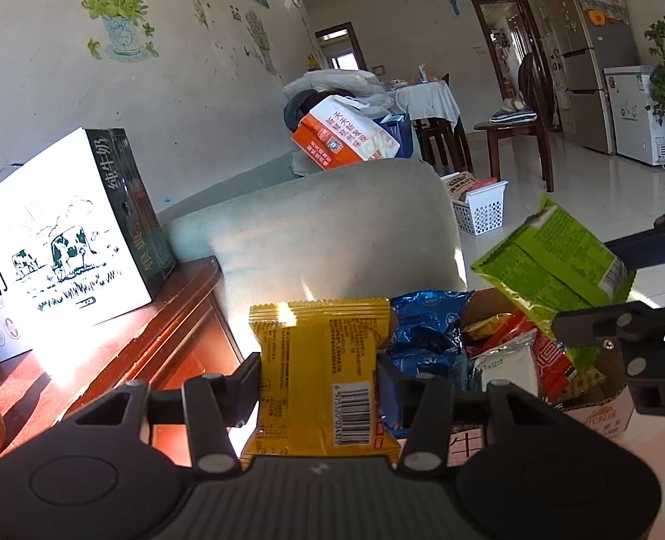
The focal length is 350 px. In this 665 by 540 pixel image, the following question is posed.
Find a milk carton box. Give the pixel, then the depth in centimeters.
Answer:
[46,244], 27.9 centimeters

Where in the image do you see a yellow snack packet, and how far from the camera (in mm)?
(319,362), 134 mm

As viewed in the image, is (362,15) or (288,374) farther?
(362,15)

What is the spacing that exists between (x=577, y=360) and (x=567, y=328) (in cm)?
1.7

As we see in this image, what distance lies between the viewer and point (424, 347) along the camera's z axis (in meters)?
0.303

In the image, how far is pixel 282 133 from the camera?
180.4 cm

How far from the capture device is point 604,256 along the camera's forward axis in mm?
136

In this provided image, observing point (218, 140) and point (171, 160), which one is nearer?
point (171, 160)

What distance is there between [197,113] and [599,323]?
1.262 m

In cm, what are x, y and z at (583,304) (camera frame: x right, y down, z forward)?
(11.6, 1.5, 13.0)

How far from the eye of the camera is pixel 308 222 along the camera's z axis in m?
0.383

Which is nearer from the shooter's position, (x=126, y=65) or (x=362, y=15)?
(x=126, y=65)

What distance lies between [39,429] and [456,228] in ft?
1.442

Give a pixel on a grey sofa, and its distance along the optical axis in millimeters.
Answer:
[324, 235], 387 millimeters

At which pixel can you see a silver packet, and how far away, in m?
(507, 366), 0.242 m

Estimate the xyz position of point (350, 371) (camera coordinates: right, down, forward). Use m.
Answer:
(0.007, 0.039, 0.132)

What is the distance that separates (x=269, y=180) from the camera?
4.409 ft

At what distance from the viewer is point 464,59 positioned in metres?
3.696

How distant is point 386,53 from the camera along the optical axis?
3853mm

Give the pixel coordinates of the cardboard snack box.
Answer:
(606, 413)

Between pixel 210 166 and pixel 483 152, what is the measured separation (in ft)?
9.297

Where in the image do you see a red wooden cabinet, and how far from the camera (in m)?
(103, 352), 0.248 m

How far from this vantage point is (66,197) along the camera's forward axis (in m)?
0.270
